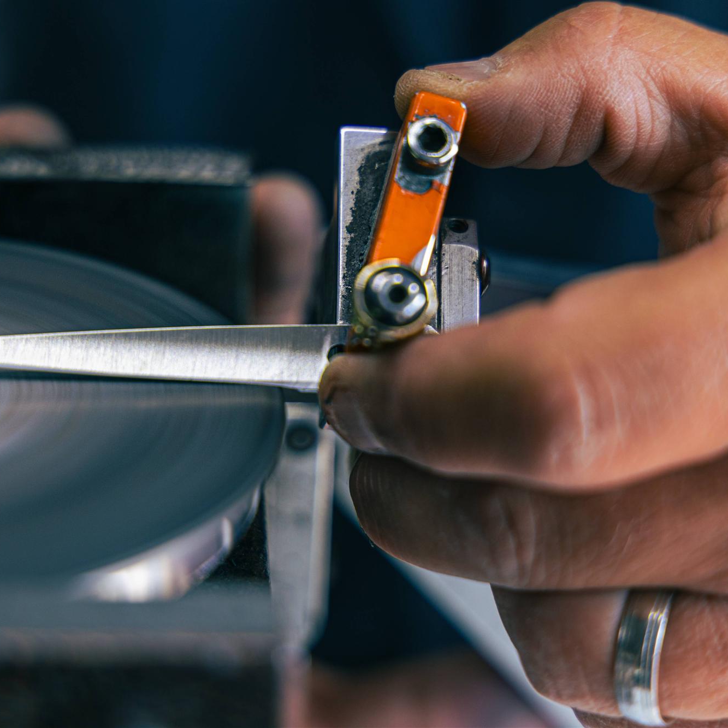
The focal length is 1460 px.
Query: Jaw opening for the round metal nut at (391,302)?
Result: Approximately 1.3 centimeters.
Query: wondering how long the silver ring at (640,655) is
Result: Approximately 2.1 centimeters.
Query: What width must the gripper clear to close on the silver ring at (640,655)?
Result: Approximately 0.7 centimeters.
